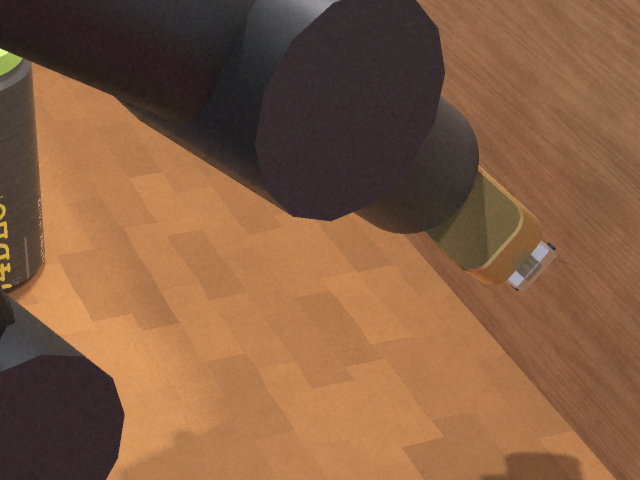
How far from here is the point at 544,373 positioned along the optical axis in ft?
3.45

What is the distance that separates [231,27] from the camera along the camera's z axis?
67.4cm

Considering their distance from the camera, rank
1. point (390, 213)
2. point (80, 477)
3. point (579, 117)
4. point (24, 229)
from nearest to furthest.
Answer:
point (80, 477) → point (390, 213) → point (579, 117) → point (24, 229)

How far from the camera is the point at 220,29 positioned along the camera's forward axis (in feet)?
2.21

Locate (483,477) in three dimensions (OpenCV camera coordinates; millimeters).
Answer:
(84, 122, 994)

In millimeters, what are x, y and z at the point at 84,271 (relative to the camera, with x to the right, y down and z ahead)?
(-142, 19, 1162)

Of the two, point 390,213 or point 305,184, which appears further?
point 390,213

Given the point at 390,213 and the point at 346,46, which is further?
the point at 390,213

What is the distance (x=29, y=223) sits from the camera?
1.13m

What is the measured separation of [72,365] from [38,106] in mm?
642

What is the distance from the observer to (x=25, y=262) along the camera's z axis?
3.729 feet

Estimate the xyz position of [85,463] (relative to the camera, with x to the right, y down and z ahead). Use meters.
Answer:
(-0.092, 0.088, 0.758)

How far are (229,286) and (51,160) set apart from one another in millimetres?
198

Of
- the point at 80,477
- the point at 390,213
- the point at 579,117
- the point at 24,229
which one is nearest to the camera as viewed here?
the point at 80,477

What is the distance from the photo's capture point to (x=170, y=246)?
46.79 inches

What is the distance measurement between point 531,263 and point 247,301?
0.32 m

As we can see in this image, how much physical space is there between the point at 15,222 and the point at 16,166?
3.5 cm

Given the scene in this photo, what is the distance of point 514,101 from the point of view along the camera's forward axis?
1023 mm

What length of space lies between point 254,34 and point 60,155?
63.3 cm

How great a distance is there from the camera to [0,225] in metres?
1.11

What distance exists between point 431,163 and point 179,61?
0.529 ft

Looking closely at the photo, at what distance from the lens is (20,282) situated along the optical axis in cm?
113.9
